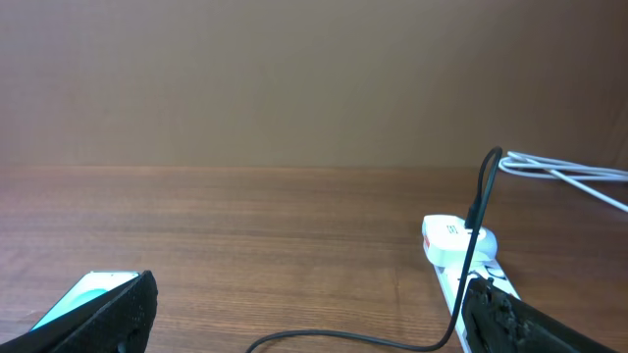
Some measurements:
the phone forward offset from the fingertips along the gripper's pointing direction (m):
0.195
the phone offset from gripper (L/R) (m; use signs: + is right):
-0.239
